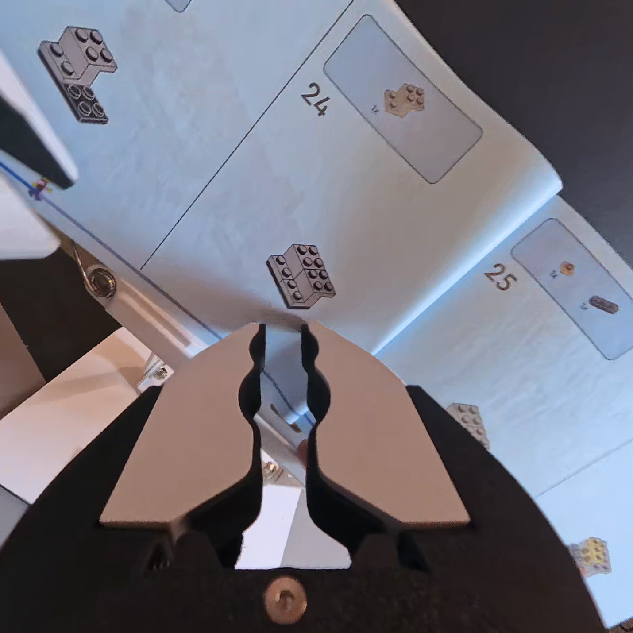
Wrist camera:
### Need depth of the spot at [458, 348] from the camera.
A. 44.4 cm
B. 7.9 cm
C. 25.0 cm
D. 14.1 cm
D

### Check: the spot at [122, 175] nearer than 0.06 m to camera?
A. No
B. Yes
A

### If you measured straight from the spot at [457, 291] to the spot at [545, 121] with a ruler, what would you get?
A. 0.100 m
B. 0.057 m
B

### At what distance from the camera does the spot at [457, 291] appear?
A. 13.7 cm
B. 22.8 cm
A

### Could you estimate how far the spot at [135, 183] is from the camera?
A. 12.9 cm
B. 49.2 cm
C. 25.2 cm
A

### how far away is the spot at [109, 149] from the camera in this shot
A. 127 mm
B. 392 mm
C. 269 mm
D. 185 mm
A

